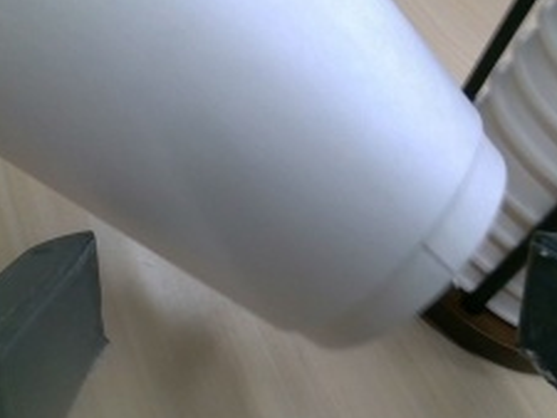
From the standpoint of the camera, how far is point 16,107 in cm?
8.5

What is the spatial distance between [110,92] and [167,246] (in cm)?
3.2

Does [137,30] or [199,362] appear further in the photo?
[199,362]

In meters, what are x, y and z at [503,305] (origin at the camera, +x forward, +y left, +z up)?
(0.187, -0.078, -0.033)

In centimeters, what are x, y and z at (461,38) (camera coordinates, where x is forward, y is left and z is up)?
(36.1, -12.0, 11.2)

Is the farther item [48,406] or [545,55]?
[545,55]

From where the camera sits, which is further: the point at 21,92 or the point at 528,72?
the point at 528,72

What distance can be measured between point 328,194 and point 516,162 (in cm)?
9.9

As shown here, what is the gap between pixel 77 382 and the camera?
0.09 m

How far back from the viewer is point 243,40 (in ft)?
0.27

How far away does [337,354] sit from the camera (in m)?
0.18

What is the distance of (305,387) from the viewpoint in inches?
6.48

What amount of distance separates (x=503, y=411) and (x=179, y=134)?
153 mm

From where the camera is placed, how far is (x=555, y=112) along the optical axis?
152mm

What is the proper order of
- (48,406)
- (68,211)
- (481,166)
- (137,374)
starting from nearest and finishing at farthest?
1. (48,406)
2. (481,166)
3. (137,374)
4. (68,211)

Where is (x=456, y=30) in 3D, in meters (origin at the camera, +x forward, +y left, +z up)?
(0.366, -0.119, 0.119)

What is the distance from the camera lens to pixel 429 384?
178 mm

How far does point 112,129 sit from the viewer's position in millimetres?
86

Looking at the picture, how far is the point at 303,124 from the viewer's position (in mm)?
87

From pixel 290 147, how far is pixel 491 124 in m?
0.11

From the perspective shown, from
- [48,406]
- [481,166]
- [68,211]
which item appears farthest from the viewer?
[68,211]

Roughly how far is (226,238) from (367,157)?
28 mm
